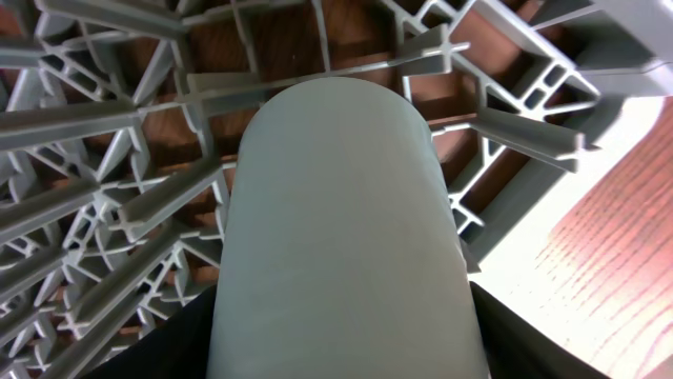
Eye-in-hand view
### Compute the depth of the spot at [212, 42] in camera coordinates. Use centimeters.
18.0 centimeters

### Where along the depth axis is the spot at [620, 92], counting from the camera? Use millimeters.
160 millimeters

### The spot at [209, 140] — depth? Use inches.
7.4 inches

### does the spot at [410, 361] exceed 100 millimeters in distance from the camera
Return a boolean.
false

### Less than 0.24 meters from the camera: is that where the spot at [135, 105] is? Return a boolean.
true

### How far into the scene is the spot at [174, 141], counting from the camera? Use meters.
0.199 meters

